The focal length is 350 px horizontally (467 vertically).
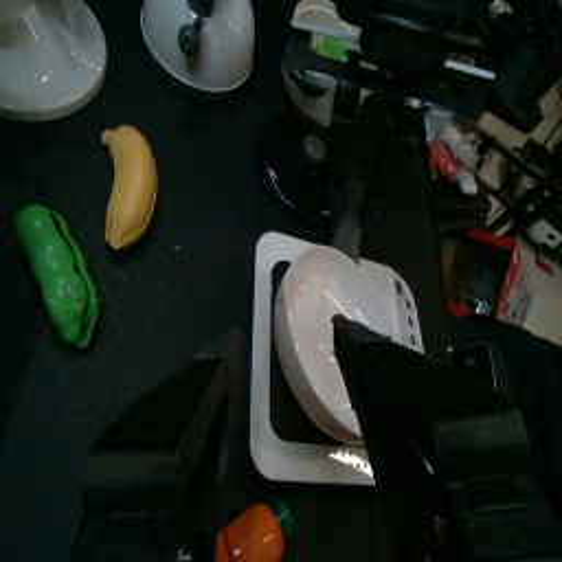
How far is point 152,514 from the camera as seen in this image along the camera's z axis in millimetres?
69

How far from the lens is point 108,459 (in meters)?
0.07

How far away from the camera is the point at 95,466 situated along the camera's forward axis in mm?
70

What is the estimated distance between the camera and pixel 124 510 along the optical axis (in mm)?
69

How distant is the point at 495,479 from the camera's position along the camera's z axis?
7.1 centimetres

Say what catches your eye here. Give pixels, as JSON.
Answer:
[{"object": "pan", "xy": [332, 363]}, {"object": "green pea pod", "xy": [58, 275]}, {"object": "banana", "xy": [128, 181]}, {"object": "white kettle", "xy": [198, 34]}]

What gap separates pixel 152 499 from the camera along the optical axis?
0.225ft
